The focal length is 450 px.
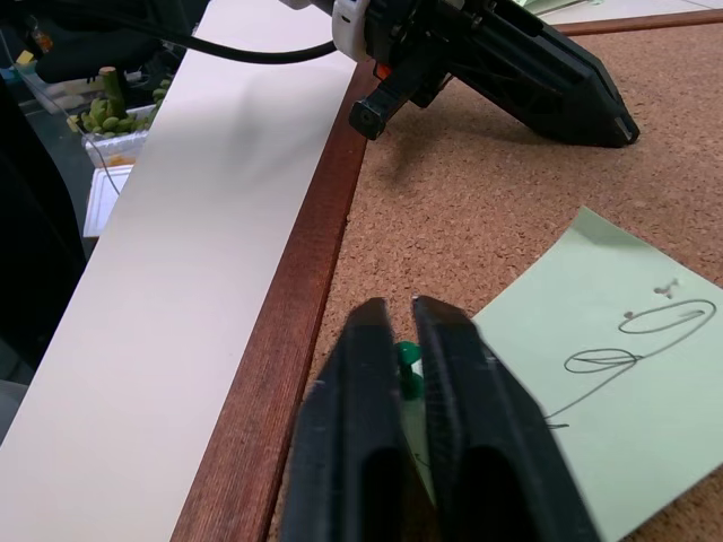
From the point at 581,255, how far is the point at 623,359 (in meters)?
0.035

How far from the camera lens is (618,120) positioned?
0.157 metres

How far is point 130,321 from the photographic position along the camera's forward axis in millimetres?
144

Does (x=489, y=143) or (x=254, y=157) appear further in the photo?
(x=254, y=157)

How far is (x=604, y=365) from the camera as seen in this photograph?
98 mm

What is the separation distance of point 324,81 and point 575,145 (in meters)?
0.163

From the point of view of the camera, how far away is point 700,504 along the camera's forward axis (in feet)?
0.254

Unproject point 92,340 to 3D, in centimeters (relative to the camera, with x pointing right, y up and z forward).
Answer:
(-8.4, -2.2, 14.0)

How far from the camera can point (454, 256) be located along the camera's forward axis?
0.430 ft

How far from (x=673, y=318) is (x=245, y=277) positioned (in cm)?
12.3

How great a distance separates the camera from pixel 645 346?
101 millimetres

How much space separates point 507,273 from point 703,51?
0.638 feet

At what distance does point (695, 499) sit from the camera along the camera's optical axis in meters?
0.078

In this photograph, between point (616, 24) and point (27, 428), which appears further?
point (616, 24)

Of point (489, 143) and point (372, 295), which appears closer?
point (372, 295)

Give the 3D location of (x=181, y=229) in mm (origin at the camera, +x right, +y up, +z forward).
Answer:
(-71, 17, 180)

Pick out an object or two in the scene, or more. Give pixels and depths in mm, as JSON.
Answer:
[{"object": "green pushpin", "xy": [407, 359], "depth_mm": 96}, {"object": "green note", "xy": [599, 395], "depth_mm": 93}]

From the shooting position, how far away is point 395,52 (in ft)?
0.558
